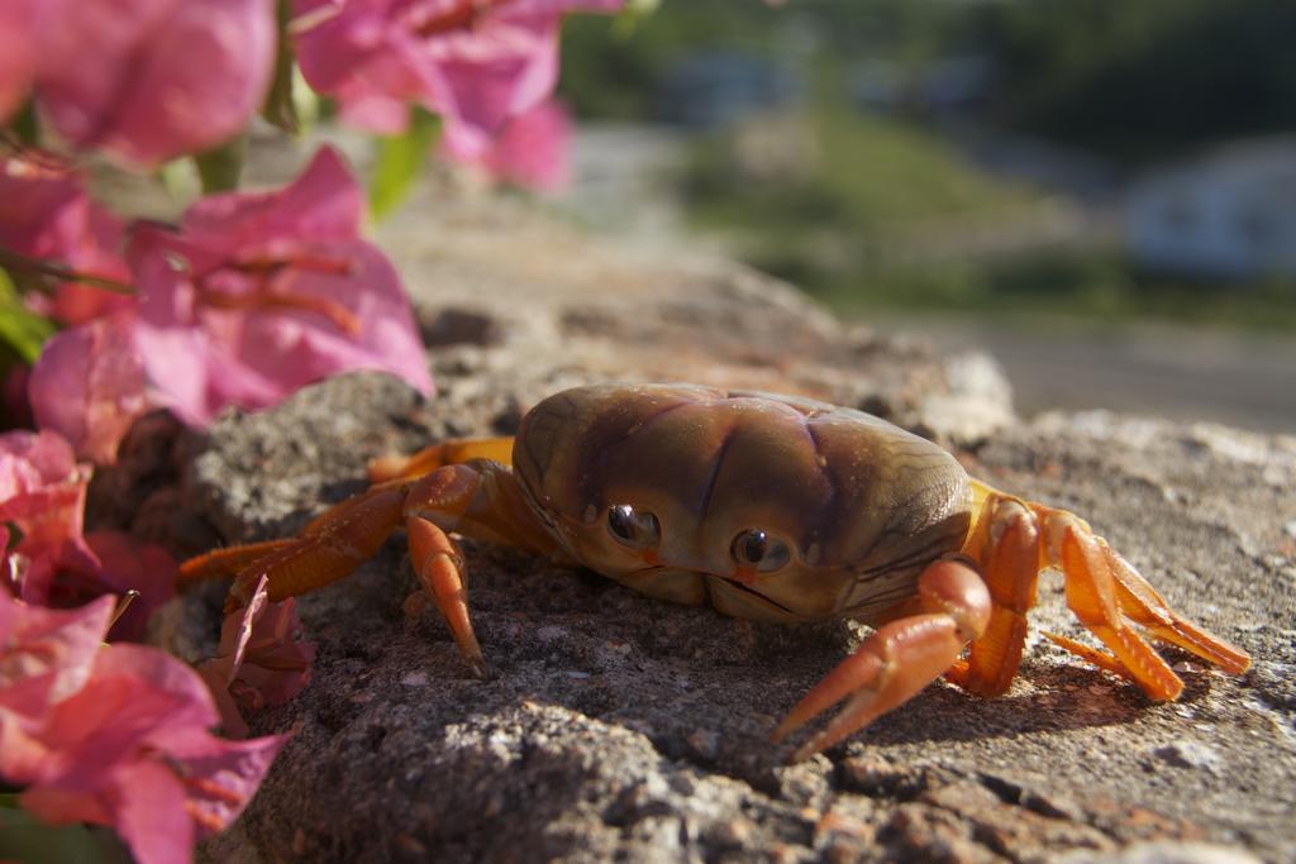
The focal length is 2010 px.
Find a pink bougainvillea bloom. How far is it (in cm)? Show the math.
Location: (268, 299)
Opposite edges: (137, 324), (395, 275)
Span in pixels = √((395 − 137)² + (324 − 275)²) = 263 px
Real span ≈ 3.7 cm
Depth = focal length × real span ÷ span in pixels = 2010 × 3.7 ÷ 263 = 28.3 cm
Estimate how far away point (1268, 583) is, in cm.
33.6
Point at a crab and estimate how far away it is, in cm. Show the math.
Location: (751, 539)
Opposite edges: (191, 562), (1248, 663)
Span in pixels = √((1248 − 191)² + (663 − 562)²) = 1062 px
Real span ≈ 15.3 cm
Depth = focal length × real span ÷ span in pixels = 2010 × 15.3 ÷ 1062 = 29.0 cm
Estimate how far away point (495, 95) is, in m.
0.286
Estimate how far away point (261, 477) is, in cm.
35.7
